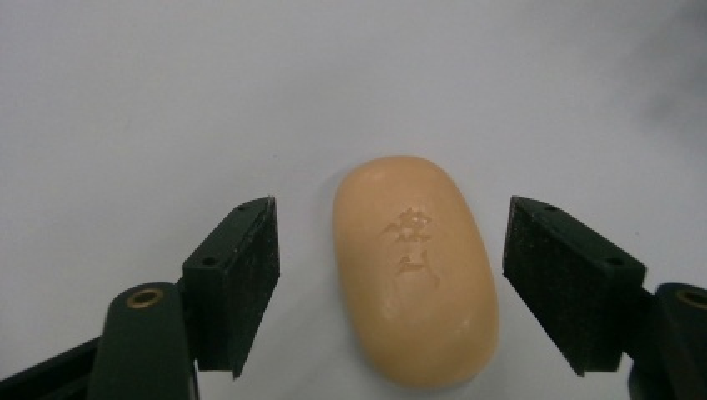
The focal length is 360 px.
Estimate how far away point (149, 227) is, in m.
0.163
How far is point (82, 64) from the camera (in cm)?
20.5
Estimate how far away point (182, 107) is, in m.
0.192
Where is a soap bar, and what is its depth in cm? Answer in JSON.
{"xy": [416, 270], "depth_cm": 13.3}
